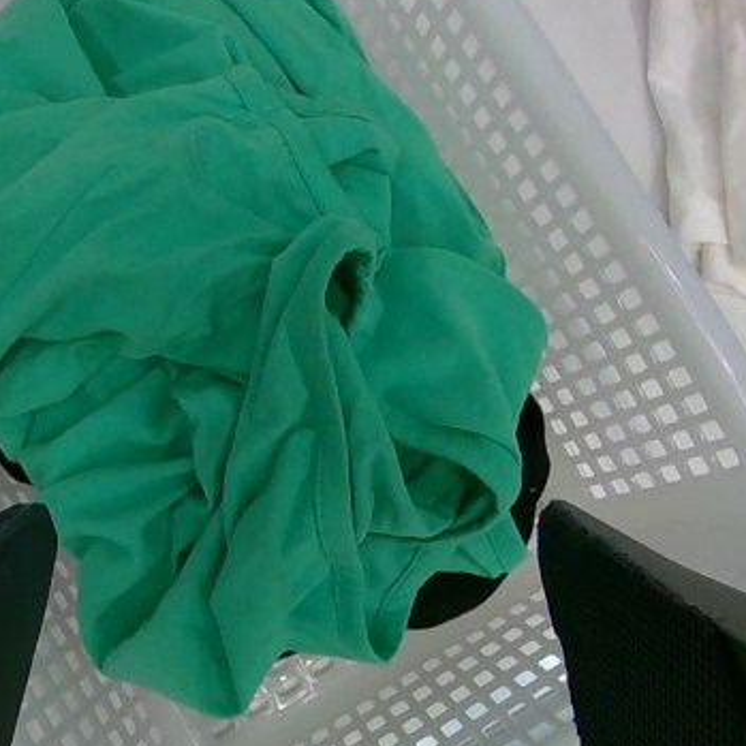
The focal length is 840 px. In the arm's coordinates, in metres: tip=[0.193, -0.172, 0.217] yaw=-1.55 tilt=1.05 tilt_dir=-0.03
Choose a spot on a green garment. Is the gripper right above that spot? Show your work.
Green garment: pixel (231, 311)
Where the gripper would land: (267, 537)
Offset right in the picture: about -0.011 m
Offset up in the picture: about 0.061 m
Picture right, in the arm's axes = (cos(yaw), sin(yaw)) = (cos(-1.55), sin(-1.55)) = (0.021, -1.000)
Picture up, in the arm's axes = (-sin(yaw), cos(yaw)) = (1.000, 0.021)
Move = offset right * picture right + offset up * picture up = -0.011 * (0.021, -1.000) + 0.061 * (1.000, 0.021) = (0.061, 0.012) m
Target = tip + move = (0.193, -0.172) + (0.061, 0.012) = (0.254, -0.160) m
Length of the move = sqrt(0.061^2 + 0.012^2) = 0.062 m
Lined up (within 0.02 m)? 0.062 >= 0.02, so no
